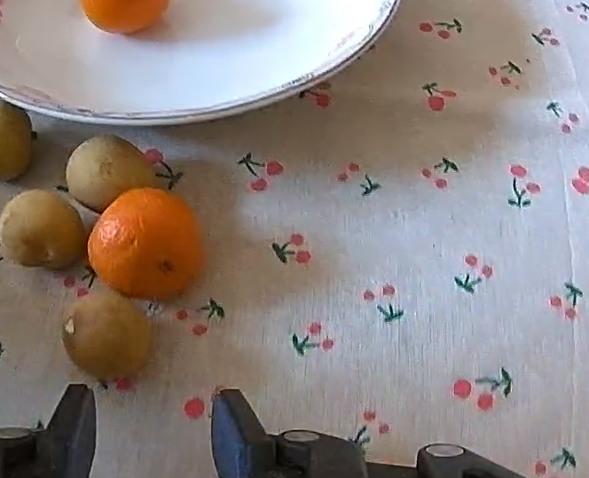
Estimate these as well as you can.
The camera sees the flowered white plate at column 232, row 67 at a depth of 247mm.
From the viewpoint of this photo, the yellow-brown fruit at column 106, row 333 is 180mm away.
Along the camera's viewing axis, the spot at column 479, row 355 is 200mm out.
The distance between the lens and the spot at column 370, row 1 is 240mm.
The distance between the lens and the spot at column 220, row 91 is 239mm.
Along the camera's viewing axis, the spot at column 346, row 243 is 217mm out.
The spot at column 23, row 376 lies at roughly 191mm from the camera.
